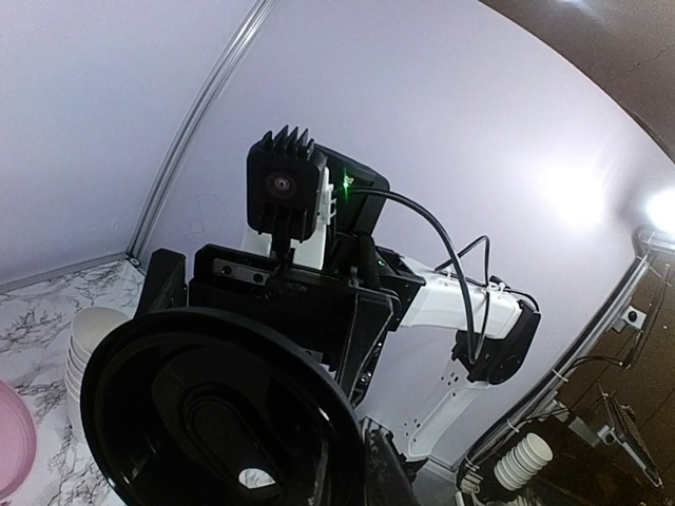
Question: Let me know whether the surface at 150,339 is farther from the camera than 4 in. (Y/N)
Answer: N

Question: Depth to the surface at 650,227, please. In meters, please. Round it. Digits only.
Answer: 0.58

